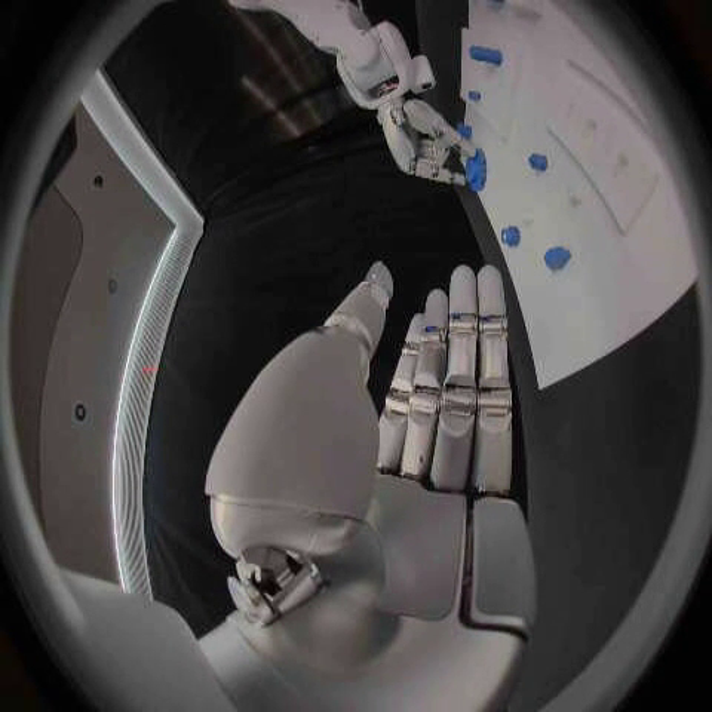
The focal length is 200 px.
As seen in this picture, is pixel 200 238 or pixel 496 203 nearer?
pixel 496 203

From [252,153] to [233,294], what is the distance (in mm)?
917

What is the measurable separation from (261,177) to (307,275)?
3.286ft

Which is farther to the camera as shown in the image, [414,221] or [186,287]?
[186,287]

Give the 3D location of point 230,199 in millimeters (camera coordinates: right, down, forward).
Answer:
(-1018, -1013, 1224)

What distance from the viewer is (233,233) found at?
1116 millimetres

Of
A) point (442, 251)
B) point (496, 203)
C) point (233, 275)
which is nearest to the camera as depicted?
point (496, 203)

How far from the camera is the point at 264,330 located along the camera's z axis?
807 millimetres

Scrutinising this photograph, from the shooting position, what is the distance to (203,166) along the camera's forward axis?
3.208 feet

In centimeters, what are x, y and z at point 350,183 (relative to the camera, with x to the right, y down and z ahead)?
(-4.1, -81.6, 100.6)

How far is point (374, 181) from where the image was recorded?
3.197ft

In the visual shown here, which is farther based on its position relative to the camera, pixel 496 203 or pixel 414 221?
pixel 414 221

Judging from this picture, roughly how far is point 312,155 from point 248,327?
3.639 feet

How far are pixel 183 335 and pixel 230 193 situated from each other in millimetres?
969

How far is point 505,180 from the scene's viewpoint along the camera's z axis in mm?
179

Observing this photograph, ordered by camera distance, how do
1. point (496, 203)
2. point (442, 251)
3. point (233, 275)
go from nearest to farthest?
point (496, 203), point (442, 251), point (233, 275)

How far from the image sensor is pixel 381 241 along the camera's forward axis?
2.695 ft

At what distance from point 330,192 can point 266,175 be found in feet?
2.11

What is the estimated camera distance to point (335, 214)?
937 millimetres

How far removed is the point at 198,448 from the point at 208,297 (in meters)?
0.69

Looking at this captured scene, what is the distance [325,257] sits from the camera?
856 millimetres

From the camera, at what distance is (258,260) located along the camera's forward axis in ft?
3.14

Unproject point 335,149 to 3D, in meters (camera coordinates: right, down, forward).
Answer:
(-0.153, -1.163, 1.107)
